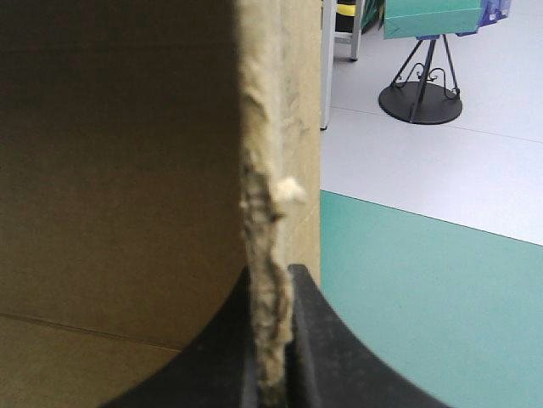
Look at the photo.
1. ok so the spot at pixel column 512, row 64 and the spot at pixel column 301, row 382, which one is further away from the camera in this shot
The spot at pixel column 512, row 64 is more distant.
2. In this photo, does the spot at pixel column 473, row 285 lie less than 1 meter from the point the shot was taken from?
Yes.
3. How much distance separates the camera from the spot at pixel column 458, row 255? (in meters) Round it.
That's 0.73 meters.
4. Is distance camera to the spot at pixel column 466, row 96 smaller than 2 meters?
No.
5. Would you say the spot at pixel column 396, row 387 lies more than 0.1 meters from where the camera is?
No.
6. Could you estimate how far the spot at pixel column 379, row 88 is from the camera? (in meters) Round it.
Roughly 2.87 meters.
